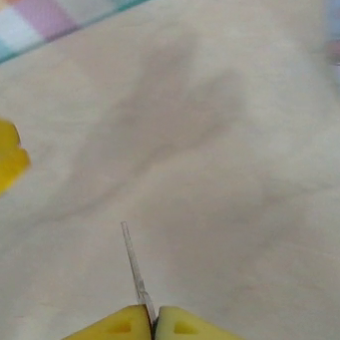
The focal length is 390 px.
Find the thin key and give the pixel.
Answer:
(133,266)

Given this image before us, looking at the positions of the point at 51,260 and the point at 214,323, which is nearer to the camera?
the point at 214,323

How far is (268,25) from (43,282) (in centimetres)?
39.8

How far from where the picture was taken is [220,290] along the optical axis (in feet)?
1.132

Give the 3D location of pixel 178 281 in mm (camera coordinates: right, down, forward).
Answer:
(8, 106, 369)

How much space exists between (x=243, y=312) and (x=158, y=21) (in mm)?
416

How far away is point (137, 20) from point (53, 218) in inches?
12.64

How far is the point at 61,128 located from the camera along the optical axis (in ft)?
1.881

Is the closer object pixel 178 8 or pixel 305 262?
pixel 305 262

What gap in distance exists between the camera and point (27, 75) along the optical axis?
0.699m

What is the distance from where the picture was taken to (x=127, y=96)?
52.9 centimetres

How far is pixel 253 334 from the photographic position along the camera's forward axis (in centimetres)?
31.6

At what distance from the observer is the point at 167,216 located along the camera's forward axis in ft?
1.341

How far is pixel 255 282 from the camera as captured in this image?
33.3cm

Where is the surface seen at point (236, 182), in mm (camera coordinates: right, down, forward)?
(64, 13, 386)

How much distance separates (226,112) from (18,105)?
40.6 cm

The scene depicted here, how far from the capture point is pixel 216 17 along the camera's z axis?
50.6 cm

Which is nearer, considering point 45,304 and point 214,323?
point 214,323
